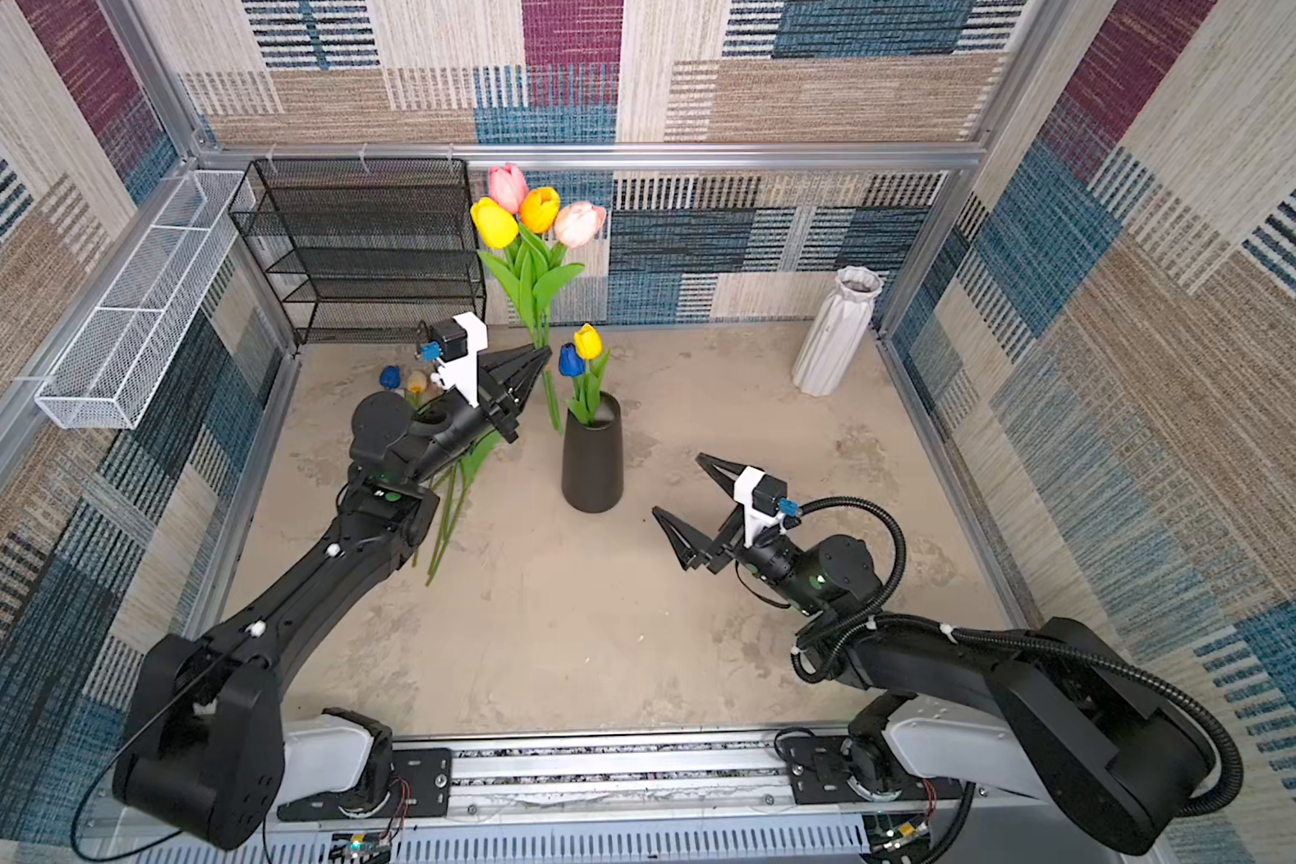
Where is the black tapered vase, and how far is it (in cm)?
(592, 459), 91.3 cm
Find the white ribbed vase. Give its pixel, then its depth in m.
(827, 351), 1.050 m
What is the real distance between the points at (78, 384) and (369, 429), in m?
0.377
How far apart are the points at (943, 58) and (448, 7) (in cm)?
69.9
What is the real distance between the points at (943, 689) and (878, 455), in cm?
56.1
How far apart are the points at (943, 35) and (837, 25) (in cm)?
15.6
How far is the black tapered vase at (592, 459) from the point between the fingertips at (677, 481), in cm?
18.2
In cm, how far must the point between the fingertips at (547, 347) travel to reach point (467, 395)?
11.1
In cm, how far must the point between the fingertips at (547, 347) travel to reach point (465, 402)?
11.2
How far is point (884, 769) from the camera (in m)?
0.661
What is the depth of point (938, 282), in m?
1.129
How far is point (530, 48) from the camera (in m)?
0.860
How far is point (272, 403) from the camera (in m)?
1.180
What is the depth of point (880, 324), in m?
1.276
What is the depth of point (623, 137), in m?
0.976
